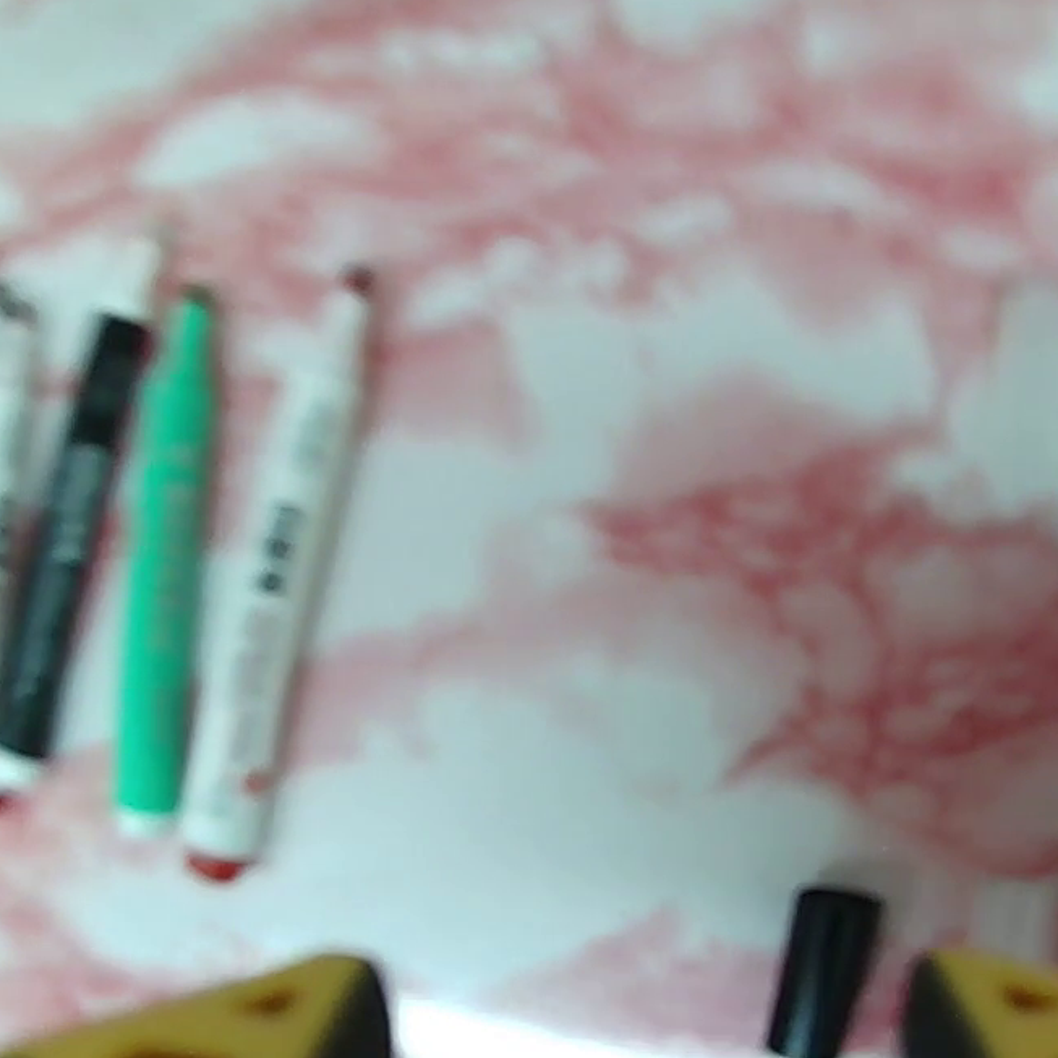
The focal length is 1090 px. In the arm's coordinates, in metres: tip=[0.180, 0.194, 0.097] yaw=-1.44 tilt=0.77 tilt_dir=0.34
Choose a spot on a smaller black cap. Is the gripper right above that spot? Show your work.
Smaller black cap: pixel (833, 934)
Going straight down, the gripper lands at: (777, 901)
Gap right in the image ≈ 0.010 m
Gap up in the image ≈ -0.005 m
Image right, in the arm's axes = (cos(yaw), sin(yaw)) = (cos(-1.44), sin(-1.44)) = (0.130, -0.991)
Image up, in the arm's axes = (-sin(yaw), cos(yaw)) = (0.991, 0.130)
Move = gap right · image right + gap up · image up = 0.010 · (0.130, -0.991) + (-0.005) · (0.991, 0.130) = (-0.004, -0.011) m
New position = tip + move = (0.180, 0.194) + (-0.004, -0.011) = (0.176, 0.183) m
Distance to move = √((-0.004)² + (-0.011)²) = 0.012 m
Lined up (within 0.02 m)? 0.012 < 0.02, so yes
